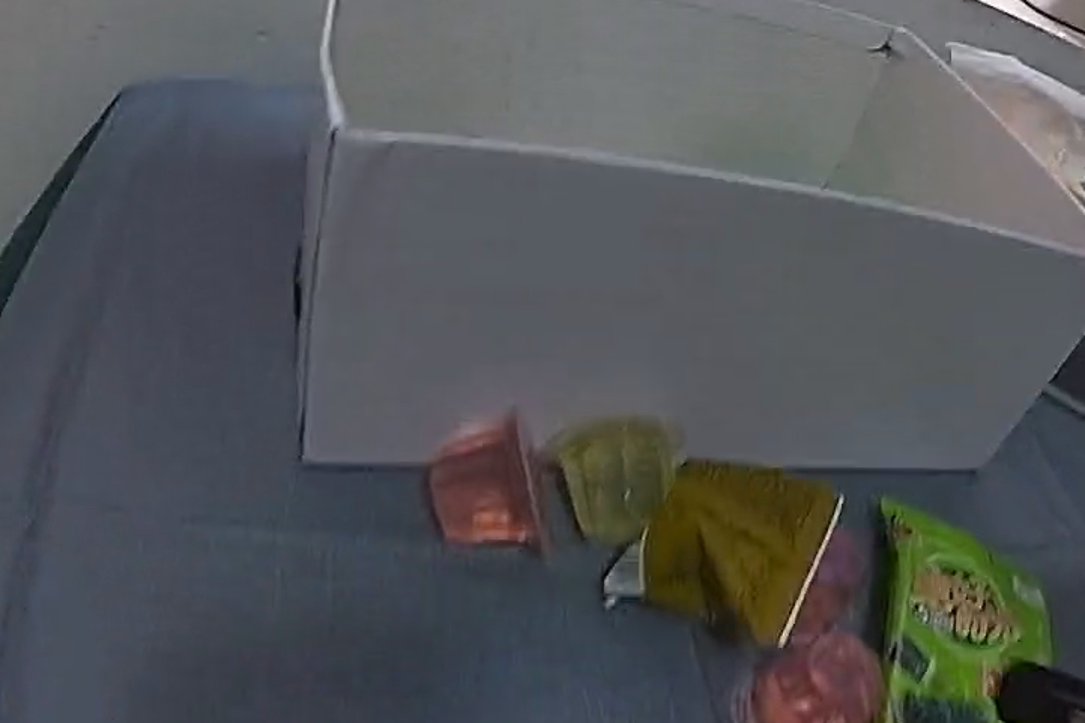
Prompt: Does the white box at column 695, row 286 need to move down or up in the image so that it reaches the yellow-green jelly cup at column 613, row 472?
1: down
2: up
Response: 1: down

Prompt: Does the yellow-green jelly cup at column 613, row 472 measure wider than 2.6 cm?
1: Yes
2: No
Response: 1: Yes

